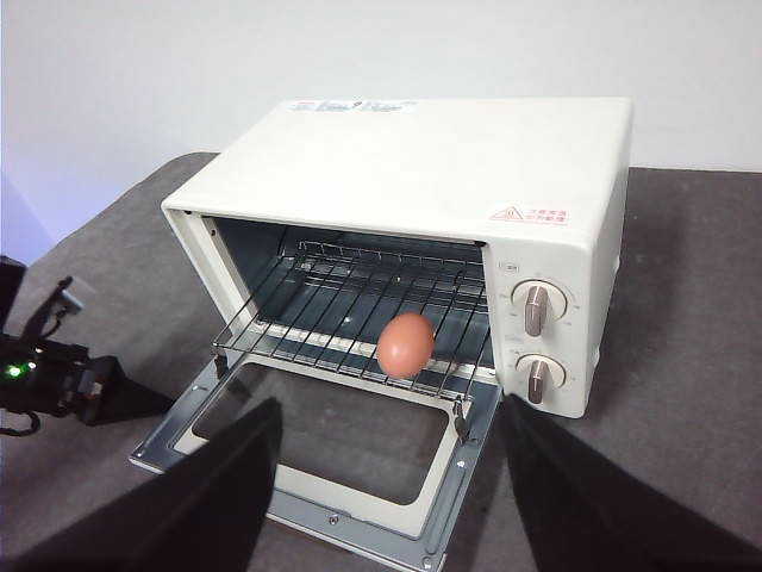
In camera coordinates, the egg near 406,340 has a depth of 16.8 inches.
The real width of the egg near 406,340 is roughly 1.7 inches.
